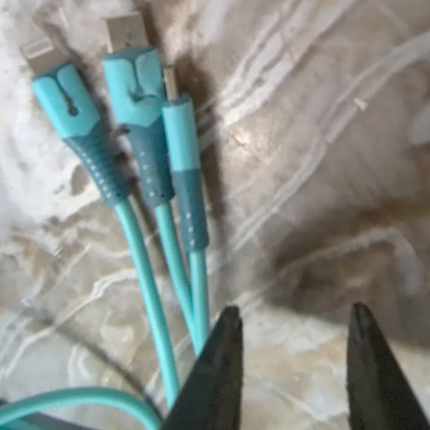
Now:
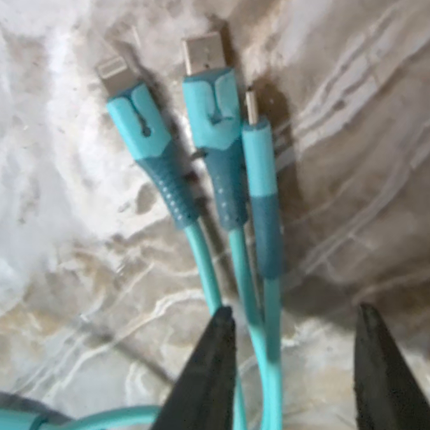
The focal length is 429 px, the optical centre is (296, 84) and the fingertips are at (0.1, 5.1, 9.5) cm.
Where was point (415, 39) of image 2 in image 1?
[325, 17]
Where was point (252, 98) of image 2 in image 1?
[170, 74]
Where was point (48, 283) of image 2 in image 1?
out of view
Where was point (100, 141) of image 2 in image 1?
[33, 123]
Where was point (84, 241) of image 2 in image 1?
[21, 225]
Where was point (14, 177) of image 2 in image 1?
out of view
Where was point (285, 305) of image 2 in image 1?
[215, 281]
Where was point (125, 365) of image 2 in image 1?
[67, 348]
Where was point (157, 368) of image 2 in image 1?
[97, 350]
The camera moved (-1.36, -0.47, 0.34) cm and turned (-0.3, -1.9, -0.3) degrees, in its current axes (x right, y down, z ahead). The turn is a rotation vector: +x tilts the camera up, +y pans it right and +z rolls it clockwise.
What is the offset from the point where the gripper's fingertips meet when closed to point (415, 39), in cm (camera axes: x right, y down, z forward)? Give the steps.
Match in image 1: (325, 17)
Lens distortion: small
Corrected for the turn = (325, 17) rotated by (0.3, 1.9, 0.3) degrees = (340, 15)
Disparity in x = 340 - 415 = -75 px
Pixels from centre = 340 - 296 = 44 px
Depth = (focal length * move right - pixels from centre * move ahead) / disparity = (429 * (-1.36) - 44 * 0.34) / (-75) = (-583.44 - 14.96) / (-75) = -598.4 / (-75) = 8.0 cm
Right of the camera = (x - centre x) * depth / focal length = (415 - 296) * 8.0 / 429 = 2.2 cm
Down from the camera = (y - centre y) * depth / focal length = (39 - 84) * 8.0 / 429 = -0.8 cm
Offset = (right, down, depth) - fingertips = (2.2, -0.8, 8.0) - (0.1, 5.1, 9.5) = (2.1, -5.9, -1.5) cm
Would the fingertips close on that exact spot? no
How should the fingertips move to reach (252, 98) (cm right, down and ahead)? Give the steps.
Match in image 1: (170, 74)
Lens distortion: small
Corrected for the turn = (170, 74) rotated by (0.3, 1.9, 0.3) degrees = (185, 71)
Disparity in x = 185 - 252 = -67 px
Pixels from centre = 185 - 296 = -111 px
Depth = (focal length * move right - pixels from centre * move ahead) / disparity = (429 * (-1.36) - (-111) * 0.34) / (-67) = (-583.44 - (-37.74)) / (-67) = -545.7 / (-67) = 8.1 cm
Right of the camera = (x - centre x) * depth / focal length = (252 - 296) * 8.1 / 429 = -0.8 cm
Down from the camera = (y - centre y) * depth / focal length = (98 - 84) * 8.1 / 429 = 0.3 cm
Offset = (right, down, depth) - fingertips = (-0.8, 0.3, 8.1) - (0.1, 5.1, 9.5) = (-0.9, -4.8, -1.4) cm
Would the fingertips close on that exact spot? no
